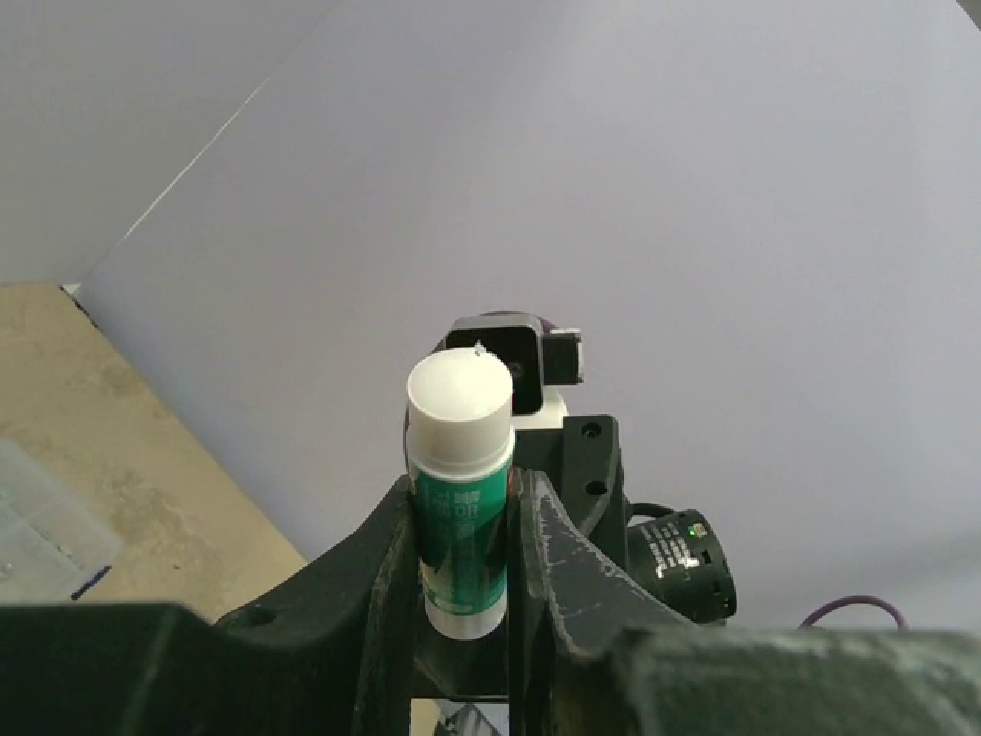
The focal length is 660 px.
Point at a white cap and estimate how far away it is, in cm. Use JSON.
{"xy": [460, 379], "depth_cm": 10.9}
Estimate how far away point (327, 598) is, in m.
0.077
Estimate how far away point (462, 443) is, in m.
0.106
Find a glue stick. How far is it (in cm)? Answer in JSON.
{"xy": [460, 443], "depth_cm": 10.6}
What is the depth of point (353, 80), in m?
0.739
